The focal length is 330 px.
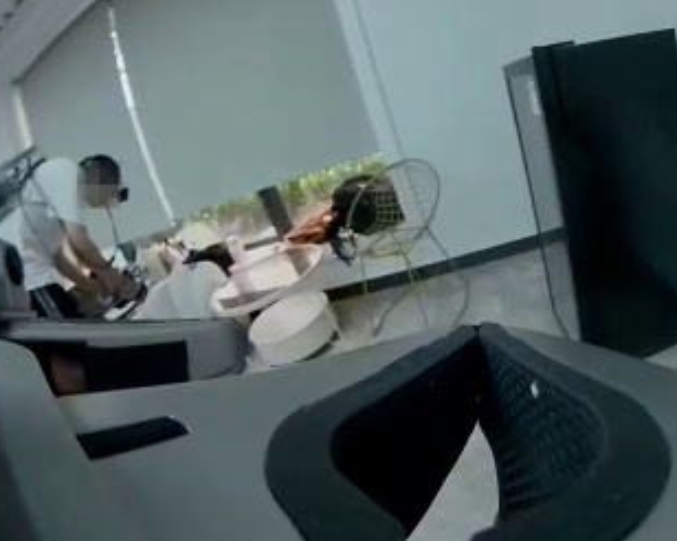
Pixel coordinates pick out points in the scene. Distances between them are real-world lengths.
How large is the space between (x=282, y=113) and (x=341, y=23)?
0.615m

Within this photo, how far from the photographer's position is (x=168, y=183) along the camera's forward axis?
2.418 metres

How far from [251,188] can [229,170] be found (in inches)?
7.24

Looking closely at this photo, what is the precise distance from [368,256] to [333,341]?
0.537m

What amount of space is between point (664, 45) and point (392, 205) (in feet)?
4.795

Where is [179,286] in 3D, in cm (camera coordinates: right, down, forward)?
(-97.7, 12.9, 221.0)

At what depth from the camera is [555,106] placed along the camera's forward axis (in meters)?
0.557

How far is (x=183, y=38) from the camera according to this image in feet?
6.141

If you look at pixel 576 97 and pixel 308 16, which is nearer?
pixel 576 97

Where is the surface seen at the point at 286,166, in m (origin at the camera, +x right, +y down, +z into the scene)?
(-0.327, -0.596, 2.018)

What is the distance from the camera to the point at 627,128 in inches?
20.51

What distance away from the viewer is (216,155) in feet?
7.095

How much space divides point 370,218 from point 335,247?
1.019ft

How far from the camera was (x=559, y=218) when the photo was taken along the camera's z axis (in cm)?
71.7

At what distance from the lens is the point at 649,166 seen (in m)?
0.546

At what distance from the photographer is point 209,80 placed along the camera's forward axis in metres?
1.932

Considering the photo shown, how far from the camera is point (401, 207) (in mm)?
1798

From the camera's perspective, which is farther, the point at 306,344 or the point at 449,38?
the point at 306,344

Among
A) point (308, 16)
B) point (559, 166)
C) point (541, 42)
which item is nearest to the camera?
point (559, 166)

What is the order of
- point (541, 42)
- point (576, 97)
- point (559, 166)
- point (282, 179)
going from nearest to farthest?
point (576, 97) < point (559, 166) < point (541, 42) < point (282, 179)

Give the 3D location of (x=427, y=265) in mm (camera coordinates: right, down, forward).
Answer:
(501, -19, 1931)

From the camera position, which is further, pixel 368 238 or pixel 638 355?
pixel 368 238

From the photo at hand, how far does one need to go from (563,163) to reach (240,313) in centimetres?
158.9
